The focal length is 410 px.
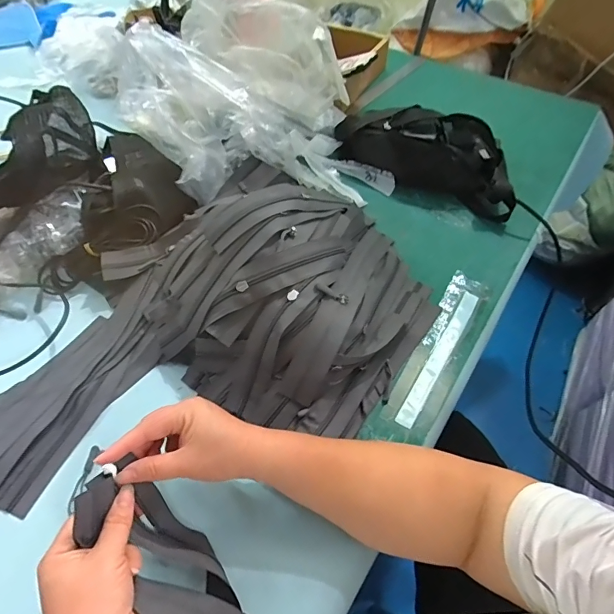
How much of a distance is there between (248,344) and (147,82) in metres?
0.439

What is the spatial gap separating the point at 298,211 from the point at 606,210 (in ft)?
4.078

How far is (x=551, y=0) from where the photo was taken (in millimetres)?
1399

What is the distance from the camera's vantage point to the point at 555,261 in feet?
4.518

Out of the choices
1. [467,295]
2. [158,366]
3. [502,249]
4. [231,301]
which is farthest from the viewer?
[502,249]

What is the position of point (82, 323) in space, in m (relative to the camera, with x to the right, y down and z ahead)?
(-0.293, 0.022, 0.531)

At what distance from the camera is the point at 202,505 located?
401 mm

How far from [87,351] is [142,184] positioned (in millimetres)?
239

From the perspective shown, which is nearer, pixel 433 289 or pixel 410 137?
pixel 433 289

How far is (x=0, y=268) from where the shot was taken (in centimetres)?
53.0

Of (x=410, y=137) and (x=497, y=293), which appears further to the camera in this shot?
(x=410, y=137)

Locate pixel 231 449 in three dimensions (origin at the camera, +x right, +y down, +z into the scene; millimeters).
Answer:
(-64, 121, 346)

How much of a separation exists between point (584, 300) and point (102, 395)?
5.115ft

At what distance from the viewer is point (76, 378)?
18.67 inches

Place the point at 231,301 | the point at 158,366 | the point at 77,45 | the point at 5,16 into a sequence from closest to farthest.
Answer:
the point at 231,301
the point at 158,366
the point at 77,45
the point at 5,16

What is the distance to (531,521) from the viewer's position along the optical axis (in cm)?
29.8

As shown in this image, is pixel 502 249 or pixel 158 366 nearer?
pixel 158 366

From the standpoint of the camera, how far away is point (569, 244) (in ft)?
4.539

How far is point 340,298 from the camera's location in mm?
460

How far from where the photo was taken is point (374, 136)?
2.210 ft

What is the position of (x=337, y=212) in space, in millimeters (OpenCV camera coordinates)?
(40, -124, 536)

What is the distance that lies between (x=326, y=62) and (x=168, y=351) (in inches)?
18.44

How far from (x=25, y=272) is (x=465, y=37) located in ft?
5.517
